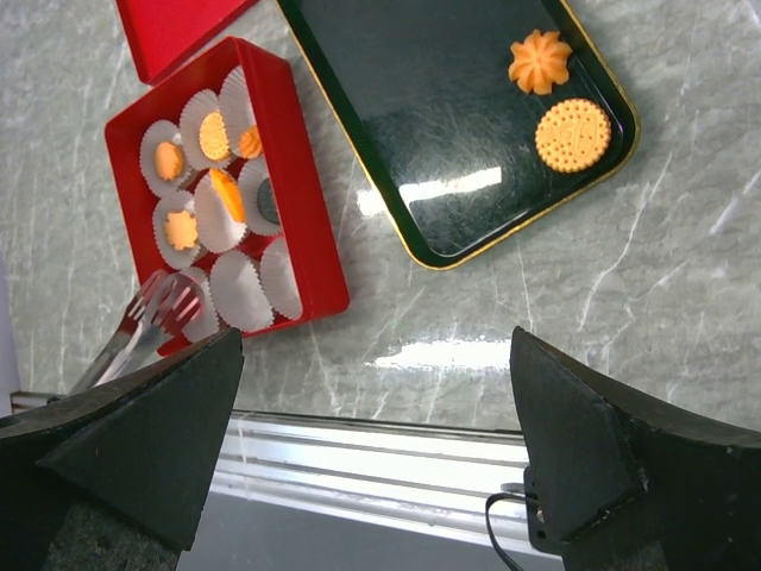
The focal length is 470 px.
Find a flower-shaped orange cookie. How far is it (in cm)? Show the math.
Position in the image: (538, 68)
Edges: (537, 93), (542, 35)
Size in pixels = sqrt((542 - 537)^2 + (93 - 35)^2) = 58 px
Actual size: about 3.8 cm
Depth = focal length * actual size / size in pixels = 470 * 3.8 / 58 = 30.8 cm
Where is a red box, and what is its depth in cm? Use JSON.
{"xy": [297, 189], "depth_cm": 39.9}
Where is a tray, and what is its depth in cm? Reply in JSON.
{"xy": [410, 71], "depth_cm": 37.6}
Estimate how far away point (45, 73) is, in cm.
61.8
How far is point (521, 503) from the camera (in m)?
0.366
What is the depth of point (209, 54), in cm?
40.5
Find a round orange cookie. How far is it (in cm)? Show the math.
Position in the image: (574, 130)
Edges: (548, 111), (597, 160)
Size in pixels = sqrt((597 - 548)^2 + (160 - 111)^2) = 69 px
Actual size: about 4.8 cm
Depth = focal length * actual size / size in pixels = 470 * 4.8 / 69 = 32.7 cm
